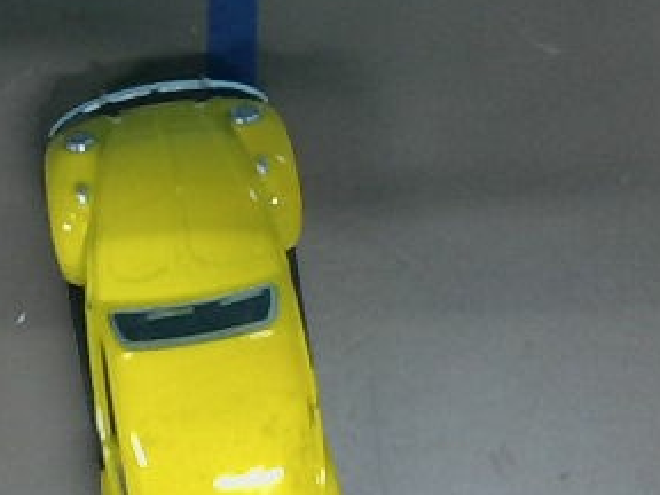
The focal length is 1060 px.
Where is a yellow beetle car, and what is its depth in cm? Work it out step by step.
Pixel: (168, 175)
Opposite edges: (85, 384), (307, 347)
Size in the image = √((307 - 85)² + (384 - 347)²) = 225 px
True size ≈ 4.2 cm
Depth = focal length × true size / size in the image = 1060 × 4.2 / 225 = 19.8 cm
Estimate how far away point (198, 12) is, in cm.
21.7
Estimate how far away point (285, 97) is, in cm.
22.1
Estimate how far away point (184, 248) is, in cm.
19.3
